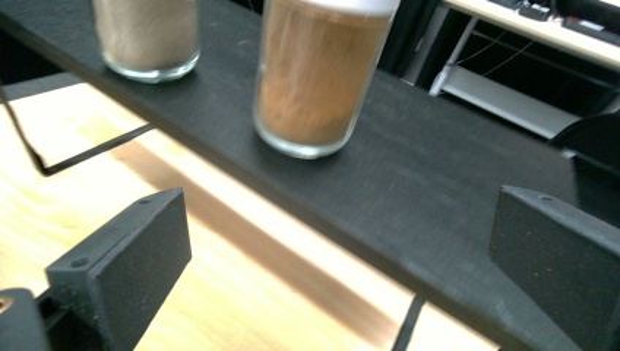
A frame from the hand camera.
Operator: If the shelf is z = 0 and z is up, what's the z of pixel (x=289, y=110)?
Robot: Approximately 2.4 cm
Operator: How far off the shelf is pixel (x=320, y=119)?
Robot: Approximately 2.3 cm
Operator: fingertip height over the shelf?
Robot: Approximately 3.3 cm
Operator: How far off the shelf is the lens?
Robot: Approximately 10.9 cm
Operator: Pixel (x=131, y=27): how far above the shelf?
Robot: Approximately 3.1 cm
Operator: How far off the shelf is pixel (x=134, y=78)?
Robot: Approximately 0.0 cm
